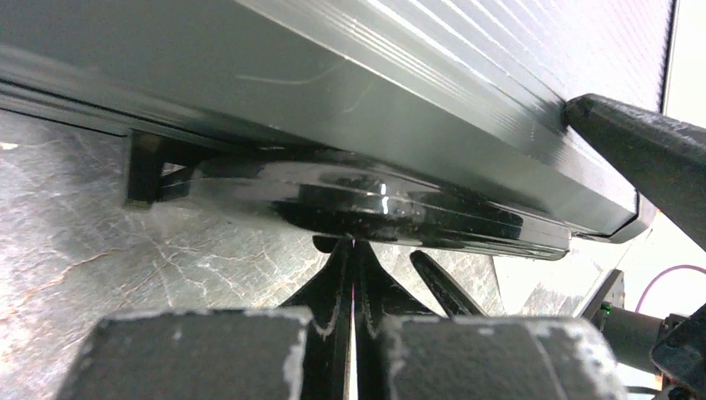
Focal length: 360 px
From the lens, pixel (236, 252) is about 14.8 centimetres away.
Measured from the camera, the farther of pixel (53, 331) and pixel (223, 167) is pixel (53, 331).
Seen from the camera, pixel (93, 181) lies at a depth of 11.5 centimetres.
Looking at pixel (348, 218) and pixel (482, 287), what sits nearer the lens is pixel (348, 218).
